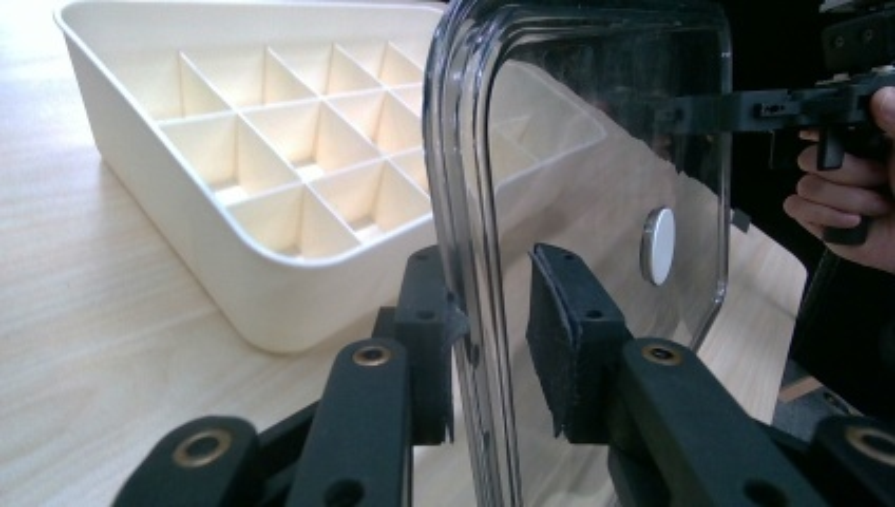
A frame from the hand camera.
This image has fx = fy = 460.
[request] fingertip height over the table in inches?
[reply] 5.2 inches
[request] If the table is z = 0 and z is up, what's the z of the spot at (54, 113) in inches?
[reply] 0.0 inches
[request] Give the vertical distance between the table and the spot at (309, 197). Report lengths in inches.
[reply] 1.8 inches
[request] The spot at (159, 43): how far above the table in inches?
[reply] 2.2 inches
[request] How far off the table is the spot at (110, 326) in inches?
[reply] 0.0 inches
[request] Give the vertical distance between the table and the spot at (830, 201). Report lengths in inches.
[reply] 4.6 inches
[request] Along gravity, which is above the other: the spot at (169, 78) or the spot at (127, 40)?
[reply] The spot at (127, 40)
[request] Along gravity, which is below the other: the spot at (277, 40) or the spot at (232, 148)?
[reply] The spot at (232, 148)
